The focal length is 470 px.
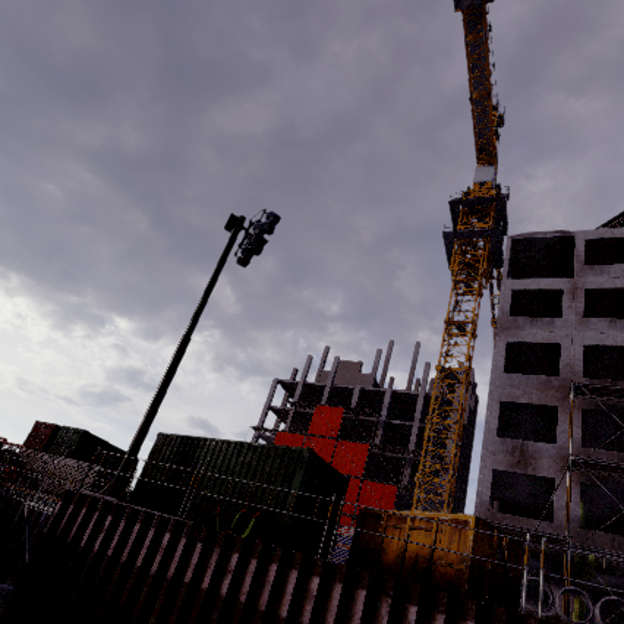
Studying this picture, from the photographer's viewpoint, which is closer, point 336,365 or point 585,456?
point 585,456

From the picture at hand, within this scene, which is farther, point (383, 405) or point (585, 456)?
point (383, 405)

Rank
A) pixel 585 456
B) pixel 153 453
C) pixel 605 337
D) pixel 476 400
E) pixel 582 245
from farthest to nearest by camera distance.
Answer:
pixel 476 400 > pixel 582 245 > pixel 605 337 > pixel 585 456 > pixel 153 453

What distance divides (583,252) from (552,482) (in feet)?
47.8

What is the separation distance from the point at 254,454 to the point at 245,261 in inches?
369

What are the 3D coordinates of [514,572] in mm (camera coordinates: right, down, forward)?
(4440, 5745, 9797)

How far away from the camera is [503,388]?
86.9 feet

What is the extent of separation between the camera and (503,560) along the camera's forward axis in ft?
31.5

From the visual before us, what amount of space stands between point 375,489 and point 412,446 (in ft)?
22.2

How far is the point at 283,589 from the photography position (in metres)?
9.30

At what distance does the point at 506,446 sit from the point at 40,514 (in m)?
25.5

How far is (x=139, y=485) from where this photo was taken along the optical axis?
14.3 meters

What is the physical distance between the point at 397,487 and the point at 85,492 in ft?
132

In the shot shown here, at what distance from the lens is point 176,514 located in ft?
42.3

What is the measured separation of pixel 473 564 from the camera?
909cm

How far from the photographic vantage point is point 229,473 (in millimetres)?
12820

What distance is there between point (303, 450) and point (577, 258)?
2557cm

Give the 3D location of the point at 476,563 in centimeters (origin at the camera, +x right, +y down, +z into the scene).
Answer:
(336, 518, 916)

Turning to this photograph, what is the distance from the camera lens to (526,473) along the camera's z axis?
76.5 feet

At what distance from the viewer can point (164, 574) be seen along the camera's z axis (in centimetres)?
1041

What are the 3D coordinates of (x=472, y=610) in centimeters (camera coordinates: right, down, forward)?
(284, 532, 786)

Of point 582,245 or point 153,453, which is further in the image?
point 582,245

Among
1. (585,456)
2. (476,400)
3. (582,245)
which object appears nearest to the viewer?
(585,456)
